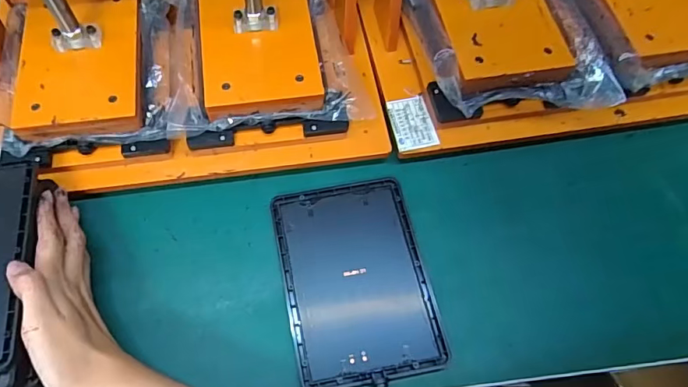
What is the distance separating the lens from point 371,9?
49.4cm

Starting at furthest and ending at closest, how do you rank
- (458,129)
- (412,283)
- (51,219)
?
(458,129)
(412,283)
(51,219)

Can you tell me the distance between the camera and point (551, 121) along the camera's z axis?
46.5 centimetres

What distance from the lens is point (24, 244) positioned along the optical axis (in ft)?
1.054

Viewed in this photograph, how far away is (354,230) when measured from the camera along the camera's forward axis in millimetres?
415

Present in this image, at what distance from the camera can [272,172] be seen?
0.423 m

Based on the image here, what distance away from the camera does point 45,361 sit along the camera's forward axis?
279mm

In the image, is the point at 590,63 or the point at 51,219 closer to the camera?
the point at 51,219

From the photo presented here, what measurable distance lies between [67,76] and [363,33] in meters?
0.284

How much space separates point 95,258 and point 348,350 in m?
0.225

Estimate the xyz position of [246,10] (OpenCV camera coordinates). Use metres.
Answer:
(-0.087, -0.161, 0.404)

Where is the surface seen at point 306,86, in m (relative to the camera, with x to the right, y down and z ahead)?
(-0.033, -0.092, 0.402)

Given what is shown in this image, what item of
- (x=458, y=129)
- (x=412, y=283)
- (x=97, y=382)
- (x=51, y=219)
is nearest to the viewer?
(x=97, y=382)

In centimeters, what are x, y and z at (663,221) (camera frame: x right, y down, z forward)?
(28.4, 2.5, 45.5)

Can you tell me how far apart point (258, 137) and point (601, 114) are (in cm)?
32.2

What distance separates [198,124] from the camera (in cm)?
39.7

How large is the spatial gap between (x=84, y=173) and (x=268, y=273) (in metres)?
0.185

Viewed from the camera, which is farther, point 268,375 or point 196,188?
point 196,188

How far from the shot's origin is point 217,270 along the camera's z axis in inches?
15.66

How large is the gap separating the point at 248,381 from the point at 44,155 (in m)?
0.257

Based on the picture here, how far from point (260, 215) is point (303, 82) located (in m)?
0.122

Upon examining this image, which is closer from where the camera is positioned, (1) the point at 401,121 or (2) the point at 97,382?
(2) the point at 97,382

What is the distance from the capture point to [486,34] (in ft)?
1.456
